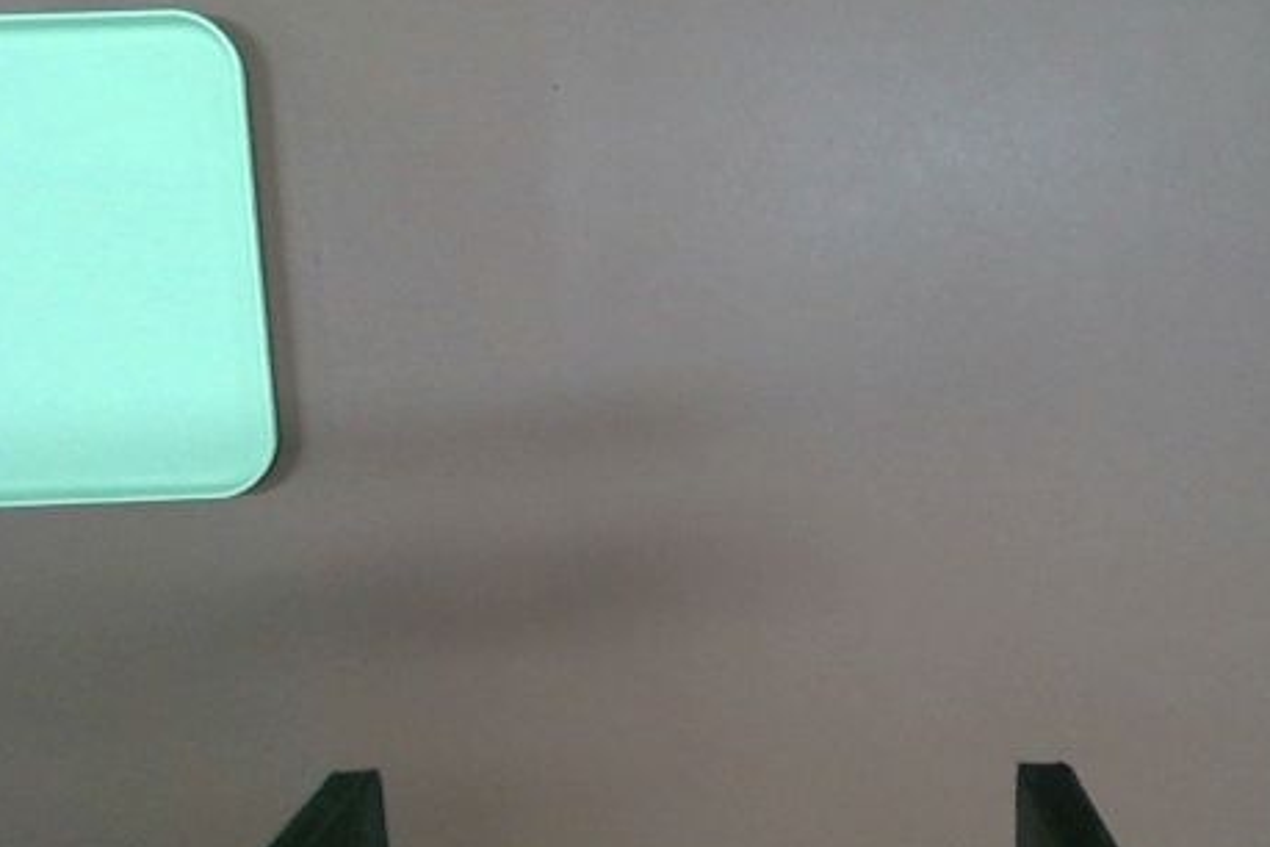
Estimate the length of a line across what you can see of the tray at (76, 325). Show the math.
Real span ≈ 26.7 cm
Opposite edges: (64, 14), (80, 501)
Span in pixels = √((80 - 64)² + (501 - 14)²) = 487 px
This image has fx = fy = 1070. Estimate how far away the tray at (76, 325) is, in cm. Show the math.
Depth = focal length · real span / span in pixels = 1070 · 26.7 / 487 = 58.7 cm
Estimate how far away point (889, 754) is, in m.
0.633
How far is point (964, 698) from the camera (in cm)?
63.0
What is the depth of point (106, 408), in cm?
59.5
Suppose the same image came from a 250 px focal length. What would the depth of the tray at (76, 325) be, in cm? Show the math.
Depth = focal length · real span / span in pixels = 250 · 26.7 / 487 = 13.7 cm
